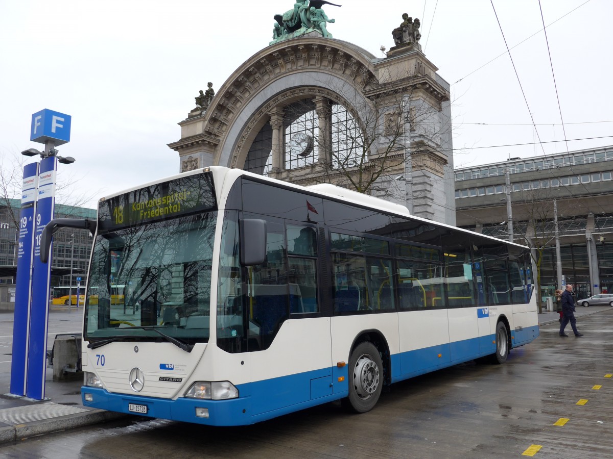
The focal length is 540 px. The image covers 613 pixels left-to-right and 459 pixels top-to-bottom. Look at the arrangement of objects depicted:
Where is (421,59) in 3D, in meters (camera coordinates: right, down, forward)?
(6.01, -8.93, 28.28)

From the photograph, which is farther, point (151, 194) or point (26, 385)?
point (26, 385)

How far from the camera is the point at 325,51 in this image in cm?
3191

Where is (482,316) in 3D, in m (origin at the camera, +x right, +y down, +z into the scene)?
(3.78, 1.87, 11.56)

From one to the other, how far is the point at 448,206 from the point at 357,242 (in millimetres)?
23195

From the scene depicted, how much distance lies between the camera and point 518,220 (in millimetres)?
59531

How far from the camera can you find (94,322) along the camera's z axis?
21.6 feet

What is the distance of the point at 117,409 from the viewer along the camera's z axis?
6176 mm

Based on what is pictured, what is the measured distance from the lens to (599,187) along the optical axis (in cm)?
5875

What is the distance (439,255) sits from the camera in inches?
394

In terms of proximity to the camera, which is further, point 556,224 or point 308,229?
point 556,224

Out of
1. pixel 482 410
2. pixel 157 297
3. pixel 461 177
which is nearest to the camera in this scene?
pixel 157 297

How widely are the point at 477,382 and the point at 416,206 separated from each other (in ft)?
59.2

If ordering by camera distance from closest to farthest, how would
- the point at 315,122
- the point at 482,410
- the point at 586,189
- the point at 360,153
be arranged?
the point at 482,410 < the point at 360,153 < the point at 315,122 < the point at 586,189

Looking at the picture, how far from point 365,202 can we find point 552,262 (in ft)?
212

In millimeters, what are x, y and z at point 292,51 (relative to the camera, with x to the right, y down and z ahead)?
(-835, -11018, 33281)

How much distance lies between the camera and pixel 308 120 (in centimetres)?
3391

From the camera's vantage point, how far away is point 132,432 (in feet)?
22.4

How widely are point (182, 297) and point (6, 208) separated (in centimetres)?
2228

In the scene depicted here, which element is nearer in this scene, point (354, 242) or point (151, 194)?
point (151, 194)

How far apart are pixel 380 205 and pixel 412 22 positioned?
77.9ft

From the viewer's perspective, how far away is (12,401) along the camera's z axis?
8.11m

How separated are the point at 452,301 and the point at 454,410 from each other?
3005mm
